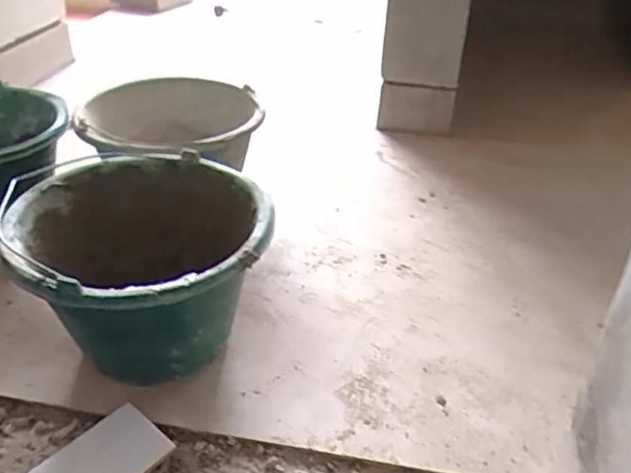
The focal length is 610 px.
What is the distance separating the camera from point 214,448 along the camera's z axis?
610 mm

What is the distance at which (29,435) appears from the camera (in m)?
0.622

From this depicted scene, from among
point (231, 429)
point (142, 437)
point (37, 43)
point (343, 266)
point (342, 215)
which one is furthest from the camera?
point (37, 43)

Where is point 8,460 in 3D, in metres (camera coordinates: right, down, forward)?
(-0.301, 0.220, 0.601)

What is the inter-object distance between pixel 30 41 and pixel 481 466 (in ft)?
3.739

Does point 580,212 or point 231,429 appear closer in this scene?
point 231,429

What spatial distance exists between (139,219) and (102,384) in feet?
0.671

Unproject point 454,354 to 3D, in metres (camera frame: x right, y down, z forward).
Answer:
(0.163, 0.139, 0.709)

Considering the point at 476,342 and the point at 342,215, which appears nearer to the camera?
the point at 476,342

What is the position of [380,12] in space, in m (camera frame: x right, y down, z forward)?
(0.169, -0.579, 1.577)

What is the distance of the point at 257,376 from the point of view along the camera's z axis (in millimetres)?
678

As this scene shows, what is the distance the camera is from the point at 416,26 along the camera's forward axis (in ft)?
3.004

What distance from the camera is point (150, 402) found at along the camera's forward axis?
2.113 ft

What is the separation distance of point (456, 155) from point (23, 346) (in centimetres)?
76.0

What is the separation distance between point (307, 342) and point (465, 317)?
211 millimetres

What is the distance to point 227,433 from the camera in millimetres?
618

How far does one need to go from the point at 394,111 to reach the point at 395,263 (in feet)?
1.383

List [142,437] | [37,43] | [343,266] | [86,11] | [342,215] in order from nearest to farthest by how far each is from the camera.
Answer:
[142,437] → [343,266] → [342,215] → [37,43] → [86,11]

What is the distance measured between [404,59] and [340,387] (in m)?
0.594

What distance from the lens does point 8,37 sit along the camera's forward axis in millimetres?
1198

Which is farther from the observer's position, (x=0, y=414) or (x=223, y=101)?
(x=223, y=101)

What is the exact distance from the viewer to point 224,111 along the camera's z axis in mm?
883

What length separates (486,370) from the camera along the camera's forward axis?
27.31 inches
